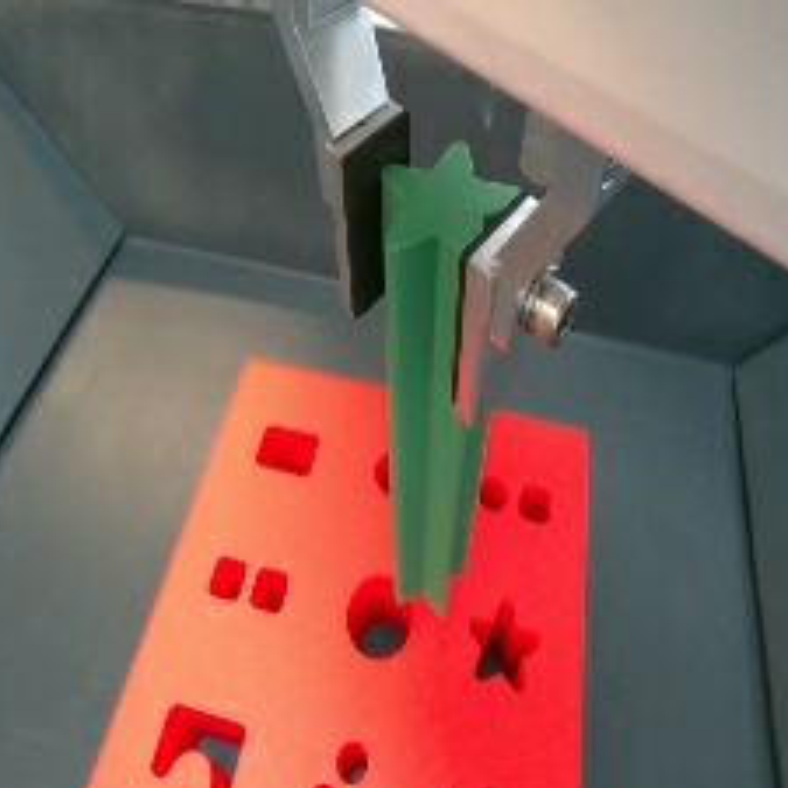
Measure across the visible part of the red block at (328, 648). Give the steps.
Actual size ≈ 22.6 cm
Opposite edges: (157, 611), (577, 703)
Size in the image = √((577 - 157)² + (703 - 611)²) = 430 px
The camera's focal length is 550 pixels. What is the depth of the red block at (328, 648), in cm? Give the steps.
Distance = focal length × actual size / size in the image = 550 × 22.6 / 430 = 28.9 cm
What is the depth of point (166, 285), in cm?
47.9
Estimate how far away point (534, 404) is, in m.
0.419
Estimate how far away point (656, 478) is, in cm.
39.0
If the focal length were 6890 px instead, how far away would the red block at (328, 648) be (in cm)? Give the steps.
Distance = focal length × actual size / size in the image = 6890 × 22.6 / 430 = 362.1 cm
